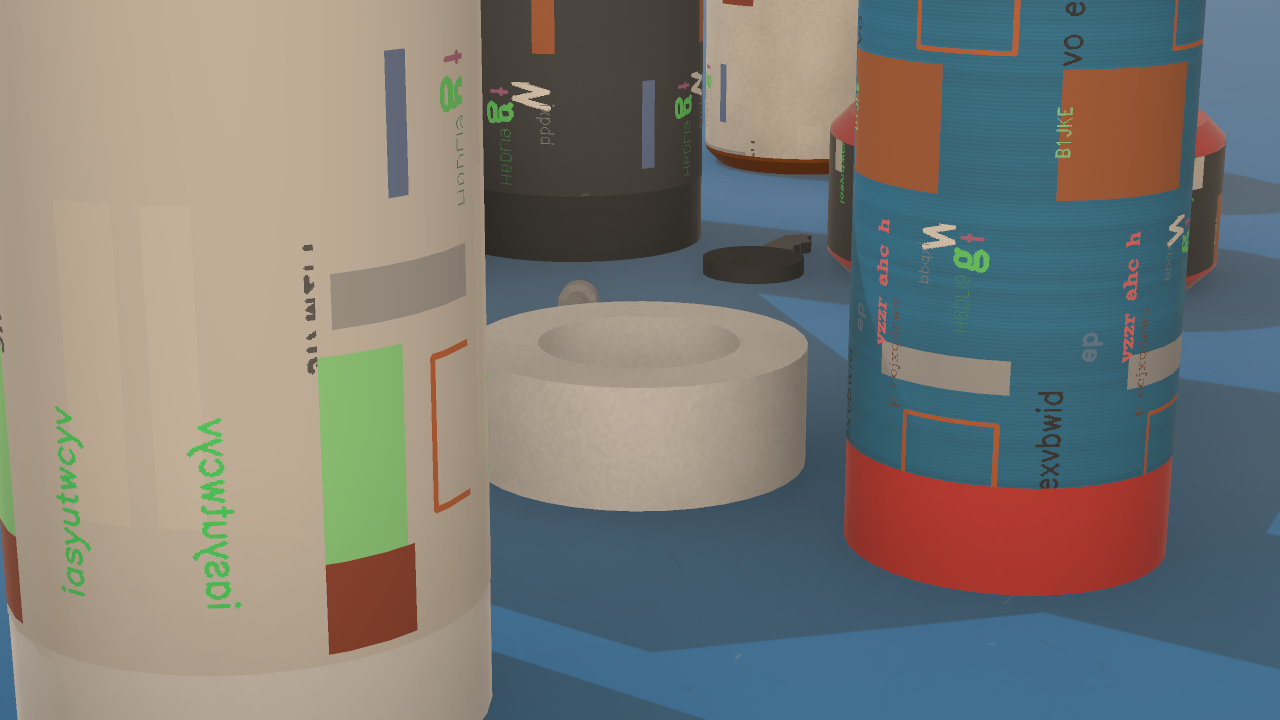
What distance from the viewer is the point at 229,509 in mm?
214

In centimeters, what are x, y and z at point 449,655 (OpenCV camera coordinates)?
(-2.1, 3.3, 23.3)

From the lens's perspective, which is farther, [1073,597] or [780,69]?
[780,69]

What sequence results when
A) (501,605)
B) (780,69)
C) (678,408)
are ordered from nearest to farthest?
(501,605) < (678,408) < (780,69)

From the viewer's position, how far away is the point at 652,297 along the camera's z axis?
1.449 feet

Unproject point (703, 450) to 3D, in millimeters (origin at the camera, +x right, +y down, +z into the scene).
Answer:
(9, 13, 312)

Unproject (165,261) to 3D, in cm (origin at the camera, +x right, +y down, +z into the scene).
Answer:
(-4.6, -1.0, 20.7)

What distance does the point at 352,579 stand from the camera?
220 millimetres

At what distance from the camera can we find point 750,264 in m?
0.456

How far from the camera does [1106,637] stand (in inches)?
10.50

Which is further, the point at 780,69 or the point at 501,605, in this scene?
the point at 780,69

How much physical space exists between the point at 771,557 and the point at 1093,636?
48 millimetres

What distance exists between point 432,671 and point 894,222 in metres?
0.089

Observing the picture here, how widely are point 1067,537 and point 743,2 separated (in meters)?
0.315

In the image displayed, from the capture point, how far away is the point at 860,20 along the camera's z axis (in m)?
0.281

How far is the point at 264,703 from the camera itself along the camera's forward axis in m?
0.220

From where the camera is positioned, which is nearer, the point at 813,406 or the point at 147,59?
the point at 147,59

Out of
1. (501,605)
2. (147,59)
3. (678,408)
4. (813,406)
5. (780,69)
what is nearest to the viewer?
(147,59)

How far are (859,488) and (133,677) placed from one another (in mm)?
112

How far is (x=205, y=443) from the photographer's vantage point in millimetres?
211

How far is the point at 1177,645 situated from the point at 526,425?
0.102 metres

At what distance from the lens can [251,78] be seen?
20.3 centimetres

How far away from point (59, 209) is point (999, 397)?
0.124 meters
